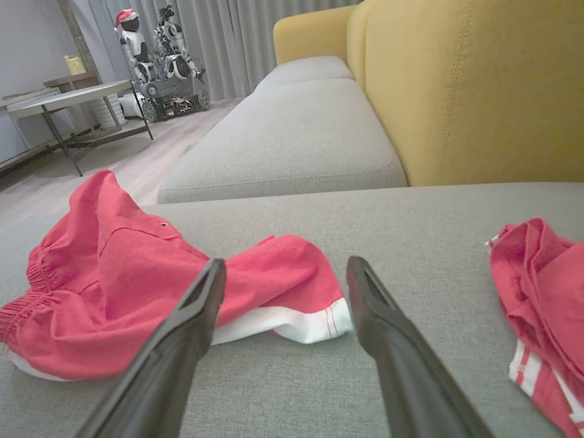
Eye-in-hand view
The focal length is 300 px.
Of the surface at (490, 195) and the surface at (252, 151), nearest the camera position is the surface at (490, 195).
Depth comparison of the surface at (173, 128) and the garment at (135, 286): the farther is the surface at (173, 128).
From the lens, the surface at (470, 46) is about 44.2 centimetres away.
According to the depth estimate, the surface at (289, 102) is 108.3 centimetres from the camera.
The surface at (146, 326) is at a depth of 20.7 centimetres.
